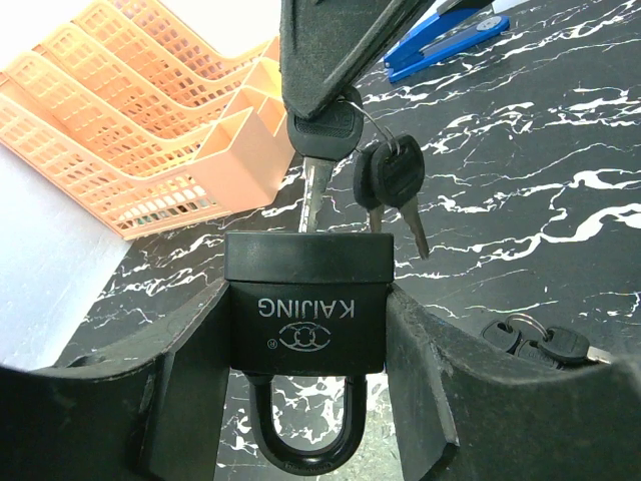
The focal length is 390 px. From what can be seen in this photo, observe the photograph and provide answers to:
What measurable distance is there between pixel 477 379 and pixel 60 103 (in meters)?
0.66

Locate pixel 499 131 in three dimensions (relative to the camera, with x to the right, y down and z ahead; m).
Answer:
(0.171, -0.102, 0.358)

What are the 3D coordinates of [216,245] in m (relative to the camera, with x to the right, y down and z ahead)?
(-0.119, 0.002, 0.487)

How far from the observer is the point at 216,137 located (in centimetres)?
50.0

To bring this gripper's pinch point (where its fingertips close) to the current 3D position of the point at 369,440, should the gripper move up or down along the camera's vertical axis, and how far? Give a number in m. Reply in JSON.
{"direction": "down", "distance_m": 0.102}

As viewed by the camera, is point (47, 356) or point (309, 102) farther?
point (47, 356)

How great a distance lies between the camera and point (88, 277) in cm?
58.2

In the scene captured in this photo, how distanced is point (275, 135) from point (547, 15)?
0.34m

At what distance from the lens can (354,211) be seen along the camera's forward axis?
1.283ft

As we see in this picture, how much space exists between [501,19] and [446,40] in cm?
6.5

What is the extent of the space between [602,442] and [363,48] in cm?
11.9

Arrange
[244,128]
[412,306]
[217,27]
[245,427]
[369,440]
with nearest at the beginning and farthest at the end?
[412,306] < [369,440] < [245,427] < [244,128] < [217,27]

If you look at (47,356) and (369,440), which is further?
(47,356)

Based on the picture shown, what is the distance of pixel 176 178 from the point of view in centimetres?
49.1

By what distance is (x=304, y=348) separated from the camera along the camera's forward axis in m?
0.12

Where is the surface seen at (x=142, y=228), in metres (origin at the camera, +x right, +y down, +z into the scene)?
(-0.266, -0.022, 0.610)

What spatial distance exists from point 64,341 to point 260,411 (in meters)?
0.51

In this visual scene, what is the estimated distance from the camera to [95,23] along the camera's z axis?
2.004ft

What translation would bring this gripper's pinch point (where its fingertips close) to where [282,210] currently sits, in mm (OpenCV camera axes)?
(-34, -57, 311)

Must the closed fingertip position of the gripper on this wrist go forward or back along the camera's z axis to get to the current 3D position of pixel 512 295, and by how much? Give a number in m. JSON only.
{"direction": "forward", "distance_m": 0.104}

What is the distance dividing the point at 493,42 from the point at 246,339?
49.2cm

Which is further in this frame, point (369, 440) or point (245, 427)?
point (245, 427)

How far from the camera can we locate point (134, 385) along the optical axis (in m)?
0.06

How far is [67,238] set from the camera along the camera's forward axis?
22.49 inches

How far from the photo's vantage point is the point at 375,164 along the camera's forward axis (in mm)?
148

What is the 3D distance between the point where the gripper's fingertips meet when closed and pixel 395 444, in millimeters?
139

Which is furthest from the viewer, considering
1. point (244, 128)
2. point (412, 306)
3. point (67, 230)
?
point (67, 230)
